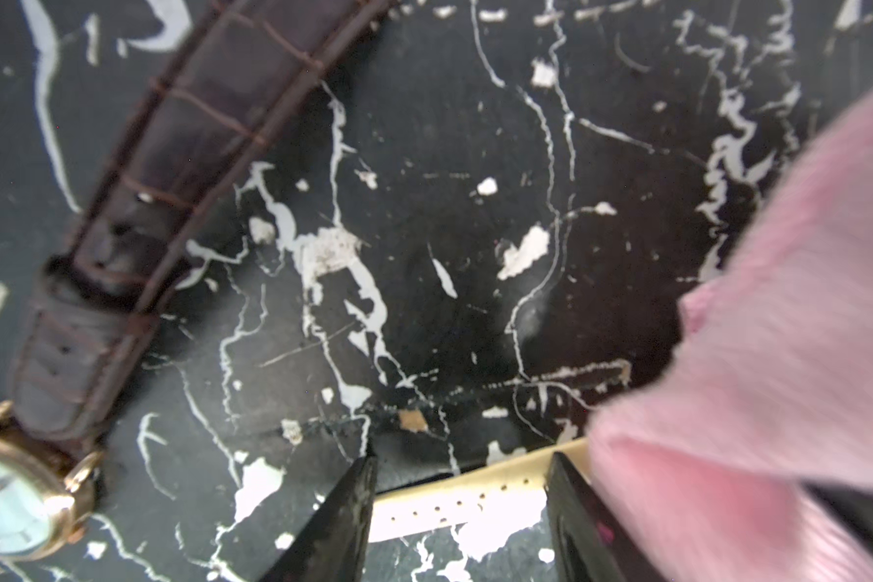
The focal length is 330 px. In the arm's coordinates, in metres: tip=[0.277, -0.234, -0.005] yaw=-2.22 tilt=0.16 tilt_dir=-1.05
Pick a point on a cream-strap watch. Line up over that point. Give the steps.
Cream-strap watch: pixel (459, 501)
Spot straight below the gripper: (464, 473)
Gap right in the picture ≈ -0.001 m
Gap up in the picture ≈ -0.008 m
Picture right, in the arm's axes = (cos(yaw), sin(yaw)) = (cos(-2.22), sin(-2.22)) = (-0.605, -0.797)
Picture up, in the arm's axes = (-sin(yaw), cos(yaw)) = (0.797, -0.605)
Move = gap right × picture right + gap up × picture up = -0.001 × (-0.605, -0.797) + (-0.008) × (0.797, -0.605) = (-0.006, 0.006) m
Goal = tip + move = (0.277, -0.234) + (-0.006, 0.006) = (0.271, -0.228) m
Length of the move = √((-0.006)² + 0.006²) = 0.008 m
Lined up already (within 0.02 m)? 0.008 < 0.02, so yes
